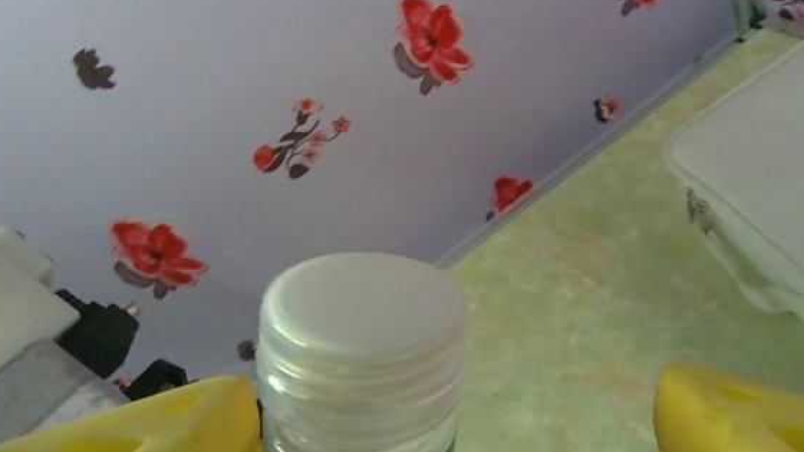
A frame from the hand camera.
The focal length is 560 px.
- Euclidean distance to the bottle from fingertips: 2 cm
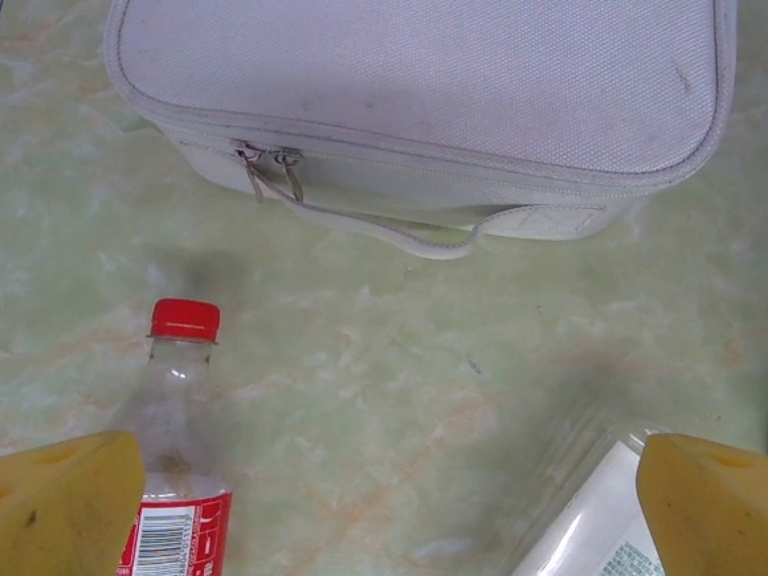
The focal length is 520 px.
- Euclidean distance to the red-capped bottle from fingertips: 16 cm
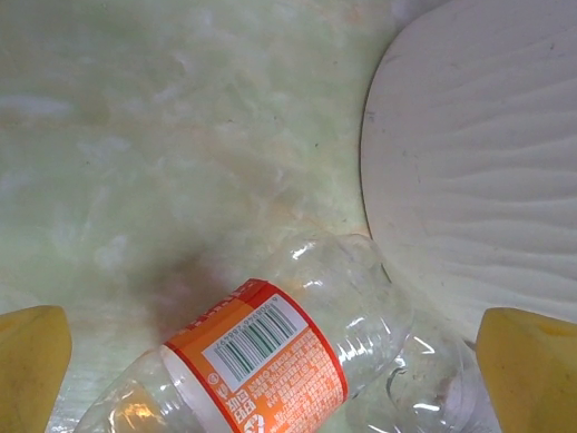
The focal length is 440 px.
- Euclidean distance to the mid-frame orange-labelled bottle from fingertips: 5 cm
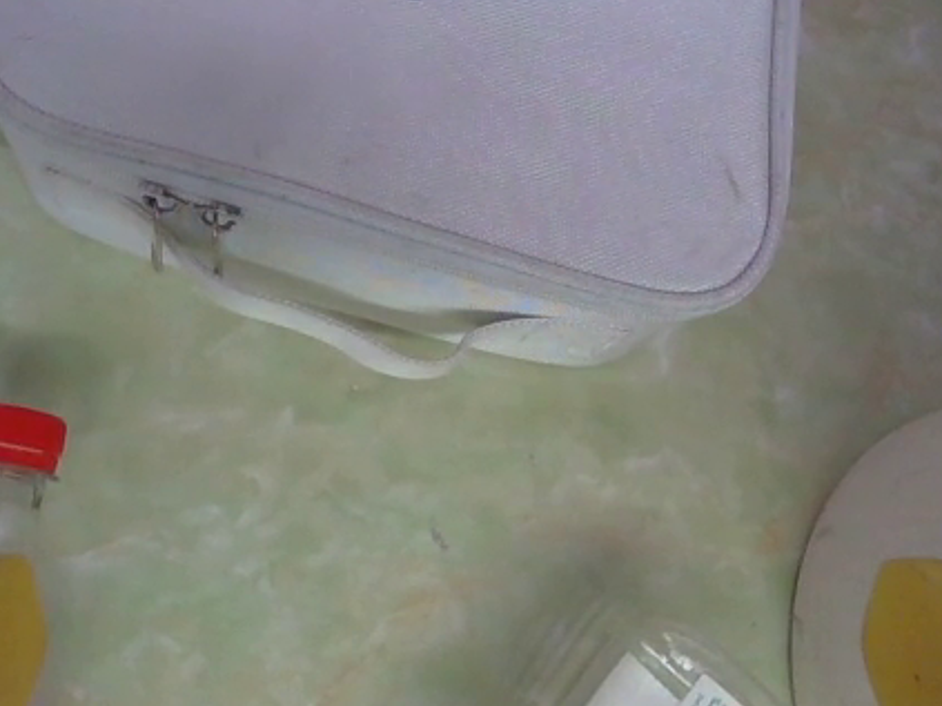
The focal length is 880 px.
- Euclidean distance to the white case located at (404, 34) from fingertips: 20 cm
